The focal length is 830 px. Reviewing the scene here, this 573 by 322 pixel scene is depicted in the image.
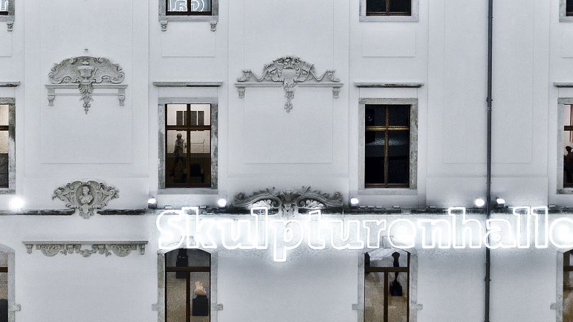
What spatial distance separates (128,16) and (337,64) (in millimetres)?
4128

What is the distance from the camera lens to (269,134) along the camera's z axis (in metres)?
16.1

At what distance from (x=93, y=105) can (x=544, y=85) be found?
8703 mm

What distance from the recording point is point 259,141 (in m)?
16.1

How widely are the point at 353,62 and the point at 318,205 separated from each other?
2848mm

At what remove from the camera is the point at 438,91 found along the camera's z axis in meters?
16.3

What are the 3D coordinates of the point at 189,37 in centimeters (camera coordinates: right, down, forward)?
(-189, -237, 1595)

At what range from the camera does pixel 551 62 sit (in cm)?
1650

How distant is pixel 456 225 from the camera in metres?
16.4

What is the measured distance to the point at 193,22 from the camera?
1592 centimetres

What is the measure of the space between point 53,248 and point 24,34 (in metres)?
4.16

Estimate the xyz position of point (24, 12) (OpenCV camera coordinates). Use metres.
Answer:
(-5.02, -2.84, 15.64)

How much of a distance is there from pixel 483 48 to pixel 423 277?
4.57m

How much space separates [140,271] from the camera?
52.8 ft

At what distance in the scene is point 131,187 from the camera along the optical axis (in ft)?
52.4

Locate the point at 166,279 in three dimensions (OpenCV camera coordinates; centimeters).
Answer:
(-239, 235, 1628)

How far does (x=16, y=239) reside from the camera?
1589 cm

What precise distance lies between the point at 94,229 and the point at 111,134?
1.89m
